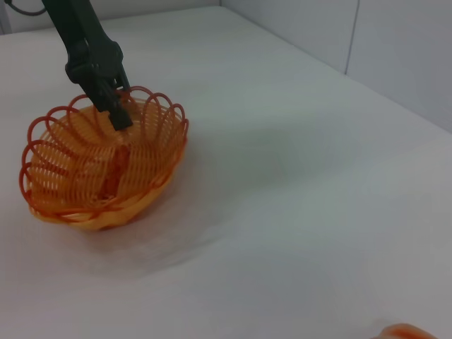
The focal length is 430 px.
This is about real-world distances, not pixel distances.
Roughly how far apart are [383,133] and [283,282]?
0.792 ft

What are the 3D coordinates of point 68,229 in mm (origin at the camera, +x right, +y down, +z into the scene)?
(-130, 48, 345)

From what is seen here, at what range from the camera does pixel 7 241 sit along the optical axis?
33.4 centimetres

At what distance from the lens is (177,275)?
306mm

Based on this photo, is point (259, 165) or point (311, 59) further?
point (311, 59)

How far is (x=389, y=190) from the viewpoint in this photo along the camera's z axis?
38.6 centimetres

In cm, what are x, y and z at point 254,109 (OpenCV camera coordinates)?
(2.9, -7.4, 51.4)

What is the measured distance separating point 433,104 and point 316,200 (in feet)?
0.683

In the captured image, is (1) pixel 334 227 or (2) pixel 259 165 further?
(2) pixel 259 165

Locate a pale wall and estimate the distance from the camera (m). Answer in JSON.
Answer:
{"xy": [395, 42], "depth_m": 0.501}

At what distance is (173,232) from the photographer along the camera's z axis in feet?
1.122

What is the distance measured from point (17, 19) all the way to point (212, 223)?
595 millimetres

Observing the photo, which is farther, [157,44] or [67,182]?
[157,44]

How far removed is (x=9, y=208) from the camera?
1.204ft

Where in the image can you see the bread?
[403,332]

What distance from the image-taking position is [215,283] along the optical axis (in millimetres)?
300

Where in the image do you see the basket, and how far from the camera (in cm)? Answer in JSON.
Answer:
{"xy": [176, 133], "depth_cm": 41.2}

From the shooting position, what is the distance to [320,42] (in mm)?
622

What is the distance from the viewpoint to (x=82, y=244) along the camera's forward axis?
1.087 ft

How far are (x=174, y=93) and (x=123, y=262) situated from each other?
286mm
